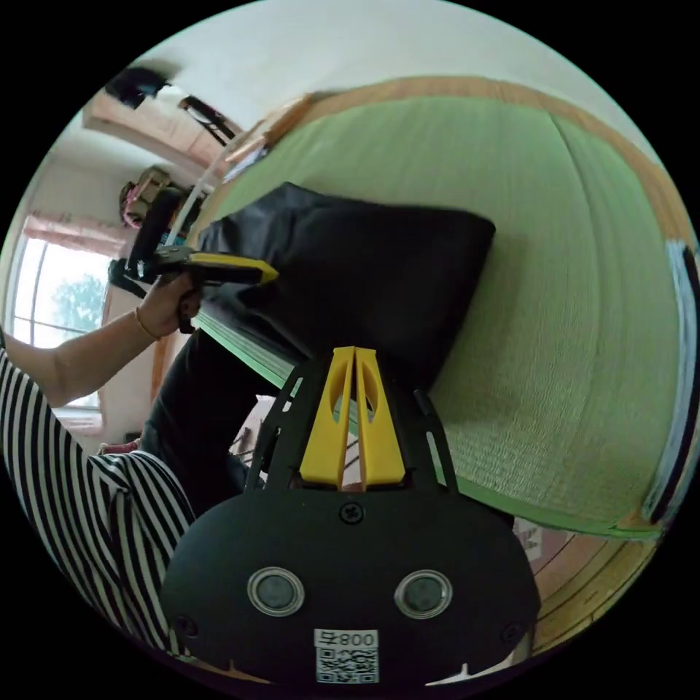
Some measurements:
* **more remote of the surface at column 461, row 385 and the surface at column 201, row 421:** the surface at column 201, row 421
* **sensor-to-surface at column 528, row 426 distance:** 12 centimetres
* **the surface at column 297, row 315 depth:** 22 centimetres
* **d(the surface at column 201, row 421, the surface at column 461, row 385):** 39 centimetres
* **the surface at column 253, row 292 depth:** 26 centimetres
